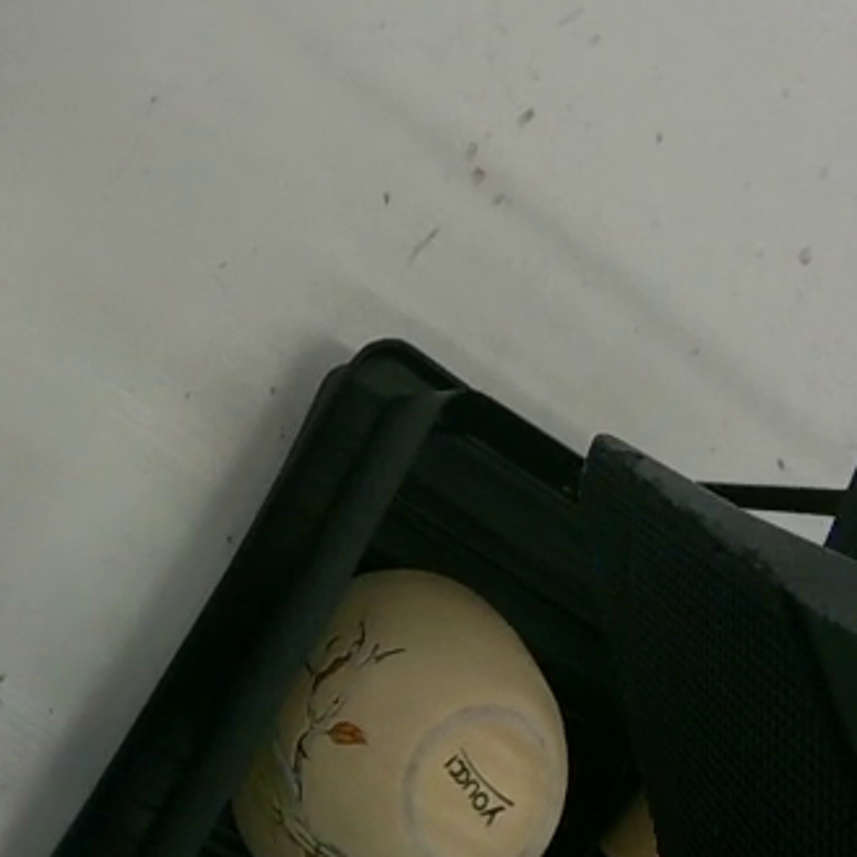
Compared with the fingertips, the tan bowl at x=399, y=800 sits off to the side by 31 millimetres right.
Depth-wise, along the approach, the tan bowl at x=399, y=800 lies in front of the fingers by 11 millimetres.
